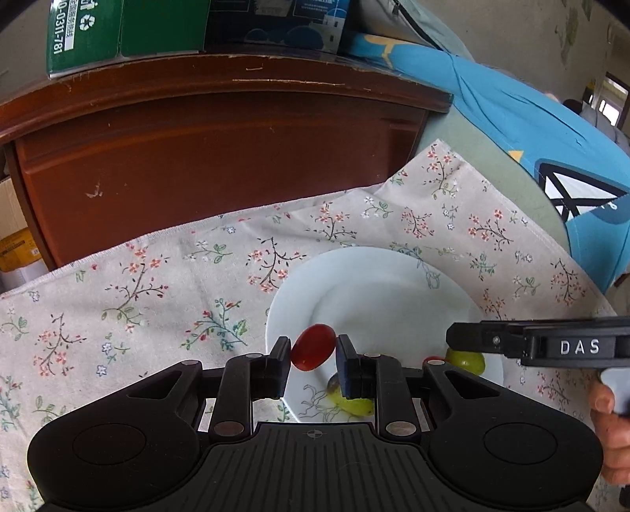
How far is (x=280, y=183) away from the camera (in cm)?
29.2

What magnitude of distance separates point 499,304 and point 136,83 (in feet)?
1.317

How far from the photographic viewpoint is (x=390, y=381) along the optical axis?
84 mm

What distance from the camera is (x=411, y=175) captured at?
35.0 cm

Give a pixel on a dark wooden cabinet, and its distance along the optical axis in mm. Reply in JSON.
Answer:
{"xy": [221, 157], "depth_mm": 231}

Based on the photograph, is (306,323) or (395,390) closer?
(395,390)

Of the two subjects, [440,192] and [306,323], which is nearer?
[306,323]

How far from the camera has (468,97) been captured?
0.937 ft

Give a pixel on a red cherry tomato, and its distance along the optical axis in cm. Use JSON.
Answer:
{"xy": [312, 347], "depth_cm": 14.0}

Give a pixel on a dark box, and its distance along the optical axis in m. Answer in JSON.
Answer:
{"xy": [275, 23], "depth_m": 0.328}

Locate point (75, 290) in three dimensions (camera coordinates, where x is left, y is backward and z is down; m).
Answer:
(0.206, -0.190, 0.015)

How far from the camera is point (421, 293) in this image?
0.270 metres

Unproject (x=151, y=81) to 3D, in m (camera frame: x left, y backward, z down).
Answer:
(0.107, -0.139, -0.124)

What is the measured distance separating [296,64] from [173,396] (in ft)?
0.748

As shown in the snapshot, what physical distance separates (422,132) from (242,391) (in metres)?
0.390

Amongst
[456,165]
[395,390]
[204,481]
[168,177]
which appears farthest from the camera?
[456,165]

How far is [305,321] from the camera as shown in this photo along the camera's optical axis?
22.0 cm

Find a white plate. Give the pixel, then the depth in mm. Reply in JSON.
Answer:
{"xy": [374, 284], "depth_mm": 268}

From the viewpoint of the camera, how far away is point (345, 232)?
31.9 centimetres

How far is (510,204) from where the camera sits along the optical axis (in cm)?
27.5

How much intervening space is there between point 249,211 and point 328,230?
0.284ft
